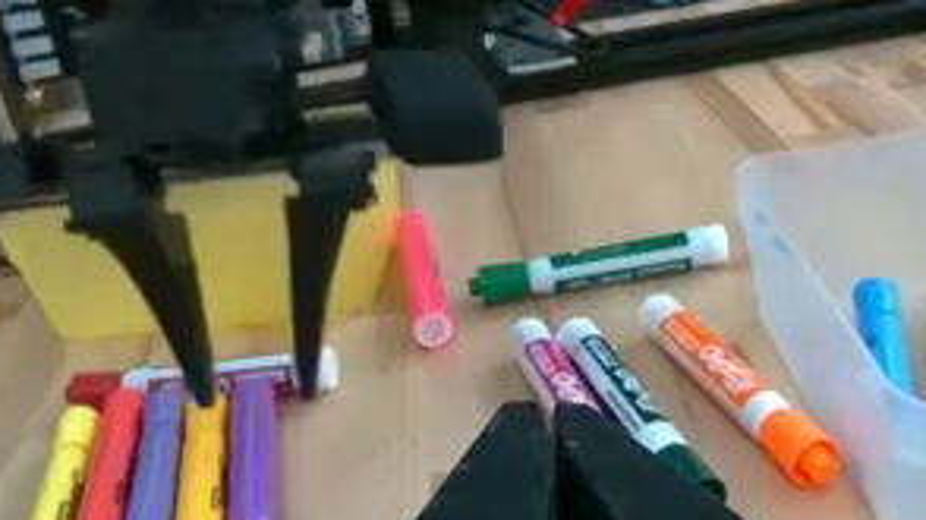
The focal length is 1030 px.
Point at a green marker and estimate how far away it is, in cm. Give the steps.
Location: (650, 256)
Endpoints: (470, 289), (727, 242)
Apparent size = √((727 − 470)² + (289 − 242)²) = 261 px
Actual size ≈ 12.1 cm
Distance = focal length × actual size ÷ apparent size = 1030 × 12.1 ÷ 261 = 47.8 cm
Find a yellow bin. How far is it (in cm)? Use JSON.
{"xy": [77, 278], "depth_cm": 50.0}
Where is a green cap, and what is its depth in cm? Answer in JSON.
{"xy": [496, 285], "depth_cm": 47.9}
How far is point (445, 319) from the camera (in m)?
0.459
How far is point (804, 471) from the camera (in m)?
0.330
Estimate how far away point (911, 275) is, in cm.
43.7
